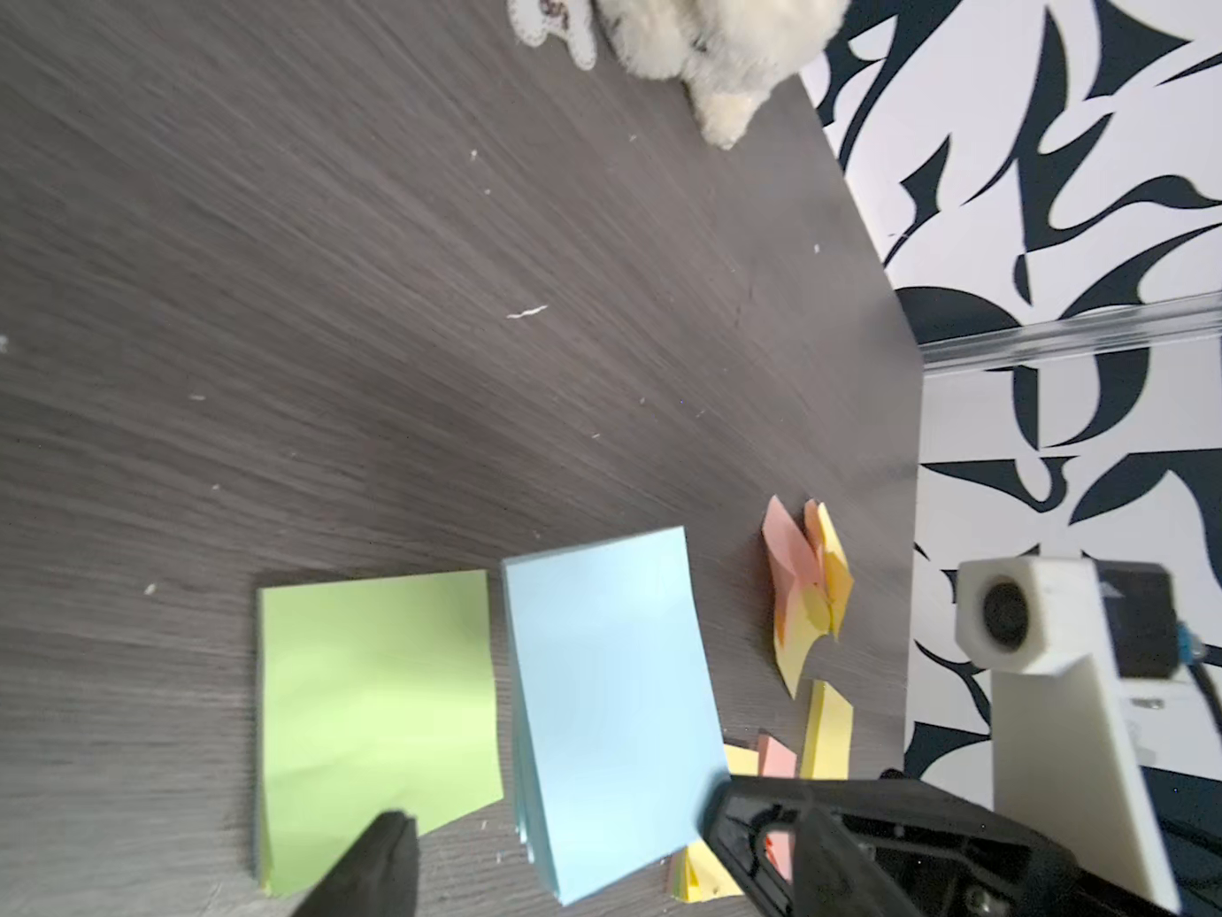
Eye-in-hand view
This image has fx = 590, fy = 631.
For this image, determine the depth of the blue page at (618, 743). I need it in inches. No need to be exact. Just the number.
6
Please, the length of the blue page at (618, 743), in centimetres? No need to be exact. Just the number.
8
